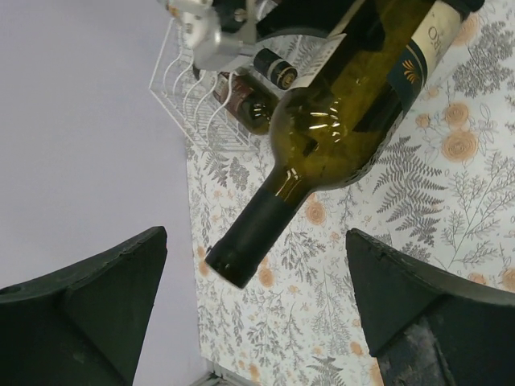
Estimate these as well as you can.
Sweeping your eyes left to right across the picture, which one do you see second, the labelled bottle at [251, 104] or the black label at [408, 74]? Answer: the black label
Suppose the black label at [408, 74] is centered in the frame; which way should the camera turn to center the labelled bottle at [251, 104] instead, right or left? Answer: left
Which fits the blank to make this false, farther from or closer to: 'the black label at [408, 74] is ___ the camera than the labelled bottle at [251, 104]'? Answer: farther from
